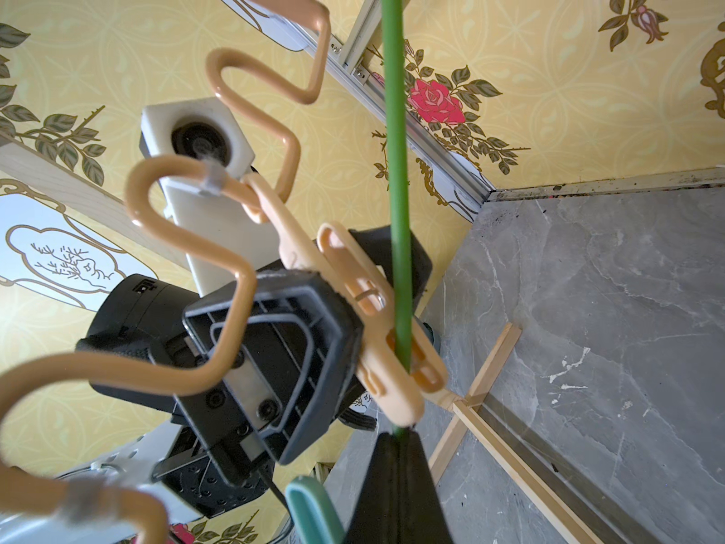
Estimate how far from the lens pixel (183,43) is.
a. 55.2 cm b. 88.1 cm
a
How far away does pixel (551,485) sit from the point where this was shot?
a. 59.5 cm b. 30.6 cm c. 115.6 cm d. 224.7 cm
b
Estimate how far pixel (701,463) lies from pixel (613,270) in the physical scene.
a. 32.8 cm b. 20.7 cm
b
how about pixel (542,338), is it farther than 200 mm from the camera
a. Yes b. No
a
